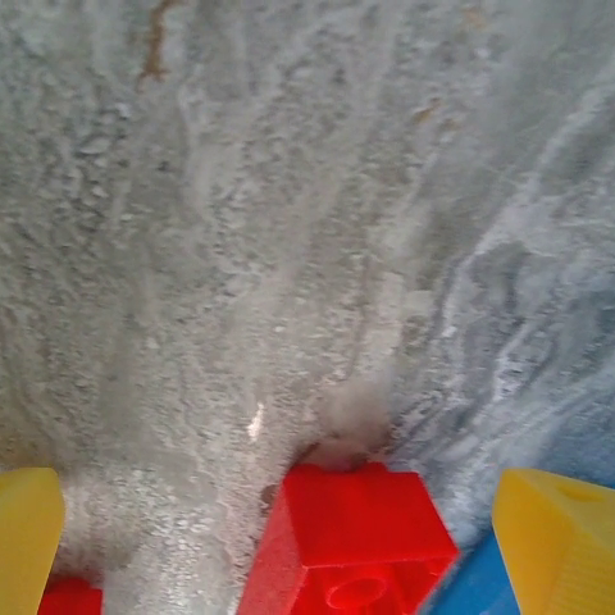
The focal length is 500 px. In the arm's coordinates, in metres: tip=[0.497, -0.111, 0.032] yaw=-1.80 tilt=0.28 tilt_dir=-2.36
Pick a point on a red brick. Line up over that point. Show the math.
Red brick: pixel (349, 538)
Where the gripper would land: (263, 448)
Gap right in the picture ≈ 0.012 m
Gap up in the picture ≈ -0.006 m
Picture right, in the arm's axes = (cos(yaw), sin(yaw)) = (cos(-1.80), sin(-1.80)) = (-0.227, -0.974)
Picture up, in the arm's axes = (-sin(yaw), cos(yaw)) = (0.974, -0.227)
Move = gap right × picture right + gap up × picture up = 0.012 × (-0.227, -0.974) + (-0.006) × (0.974, -0.227) = (-0.009, -0.010) m
Goal = tip + move = (0.497, -0.111) + (-0.009, -0.010) = (0.488, -0.121) m
Length of the move = √((-0.009)² + (-0.010)²) = 0.013 m
Lined up already (within 0.02 m)? 0.013 < 0.02, so yes
